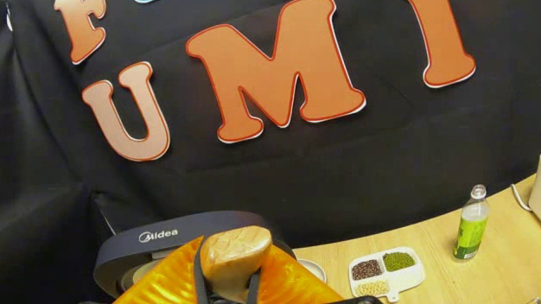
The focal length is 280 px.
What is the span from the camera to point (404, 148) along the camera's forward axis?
25.38 inches

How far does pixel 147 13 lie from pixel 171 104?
0.301 meters

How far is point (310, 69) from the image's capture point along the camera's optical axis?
0.598m

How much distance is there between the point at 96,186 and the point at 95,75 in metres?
0.502

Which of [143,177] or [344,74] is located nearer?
[344,74]

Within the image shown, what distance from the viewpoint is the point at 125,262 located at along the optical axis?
0.204m

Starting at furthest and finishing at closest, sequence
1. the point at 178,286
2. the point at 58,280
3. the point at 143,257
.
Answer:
the point at 58,280, the point at 143,257, the point at 178,286

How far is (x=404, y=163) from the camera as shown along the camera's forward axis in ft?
2.162

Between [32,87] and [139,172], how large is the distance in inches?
23.29

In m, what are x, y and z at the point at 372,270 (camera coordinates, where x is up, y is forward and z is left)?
(-0.320, 0.562, -0.247)

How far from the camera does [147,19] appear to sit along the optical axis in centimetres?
60.2

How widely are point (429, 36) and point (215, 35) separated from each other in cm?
53.0

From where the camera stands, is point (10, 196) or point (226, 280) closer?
point (226, 280)

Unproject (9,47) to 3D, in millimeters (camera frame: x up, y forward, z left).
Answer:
(431, 638, 1024)

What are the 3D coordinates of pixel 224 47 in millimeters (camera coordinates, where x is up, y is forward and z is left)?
(281, 601, 105)

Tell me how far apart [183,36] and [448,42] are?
2.214 ft

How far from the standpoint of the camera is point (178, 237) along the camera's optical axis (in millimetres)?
211

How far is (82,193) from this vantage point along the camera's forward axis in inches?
34.10

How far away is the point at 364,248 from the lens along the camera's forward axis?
2.211ft

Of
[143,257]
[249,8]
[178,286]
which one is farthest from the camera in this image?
[249,8]

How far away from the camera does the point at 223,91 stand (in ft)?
2.116

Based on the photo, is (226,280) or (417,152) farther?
(417,152)

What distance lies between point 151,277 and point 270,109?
58.2 cm
